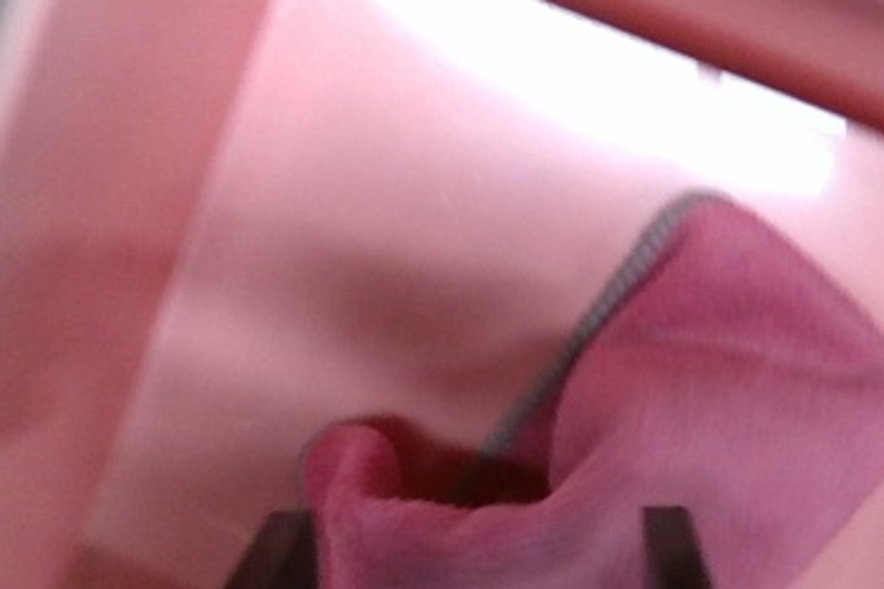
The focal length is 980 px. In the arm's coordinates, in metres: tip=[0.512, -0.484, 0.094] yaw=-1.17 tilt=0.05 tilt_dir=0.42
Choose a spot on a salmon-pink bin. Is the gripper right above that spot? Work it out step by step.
Salmon-pink bin: at (363, 54)
Spot straight below the gripper: (485, 519)
Error right in the picture ≈ -0.035 m
Error up in the picture ≈ 0.091 m
Picture right, in the arm's axes = (cos(yaw), sin(yaw)) = (cos(-1.17), sin(-1.17)) = (0.390, -0.921)
Picture up, in the arm's axes = (-sin(yaw), cos(yaw)) = (0.921, 0.390)
Move = error right * picture right + error up * picture up = -0.035 * (0.390, -0.921) + 0.091 * (0.921, 0.390) = (0.070, 0.068) m
New position = tip + move = (0.512, -0.484) + (0.070, 0.068) = (0.582, -0.416) m
Length of the move = sqrt(0.070^2 + 0.068^2) = 0.098 m
Lined up (within 0.02 m)? 0.098 >= 0.02, so no
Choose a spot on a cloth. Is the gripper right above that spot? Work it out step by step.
Cloth: at (736, 393)
Spot straight below the gripper: (485, 519)
Error right in the picture ≈ 0.052 m
Error up in the picture ≈ 0.015 m
Picture right, in the arm's axes = (cos(yaw), sin(yaw)) = (cos(-1.17), sin(-1.17)) = (0.390, -0.921)
Picture up, in the arm's axes = (-sin(yaw), cos(yaw)) = (0.921, 0.390)
Move = error right * picture right + error up * picture up = 0.052 * (0.390, -0.921) + 0.015 * (0.921, 0.390) = (0.034, -0.042) m
New position = tip + move = (0.512, -0.484) + (0.034, -0.042) = (0.546, -0.526) m
Length of the move = sqrt(0.034^2 + (-0.042)^2) = 0.054 m
Lined up (within 0.02 m)? 0.054 >= 0.02, so no
